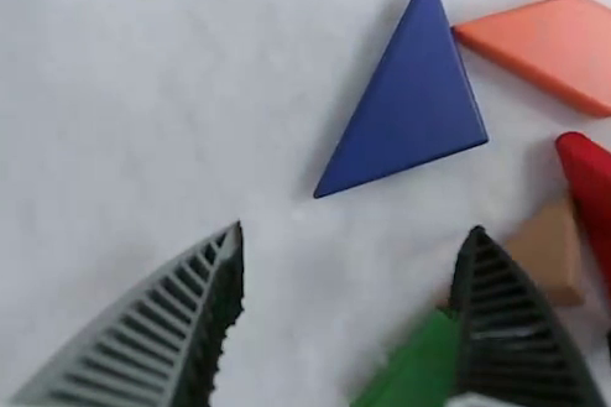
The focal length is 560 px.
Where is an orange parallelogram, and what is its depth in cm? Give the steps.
Location: (584, 53)
Edges: (546, 91), (596, 2)
Size in pixels = √((596 - 546)² + (91 - 2)²) = 102 px
Real size ≈ 2.6 cm
Distance = focal length × real size / size in pixels = 560 × 2.6 / 102 = 14.3 cm
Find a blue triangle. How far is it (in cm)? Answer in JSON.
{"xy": [416, 116], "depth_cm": 13.6}
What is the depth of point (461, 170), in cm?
14.3
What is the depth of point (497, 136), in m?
0.144
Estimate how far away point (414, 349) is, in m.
0.136
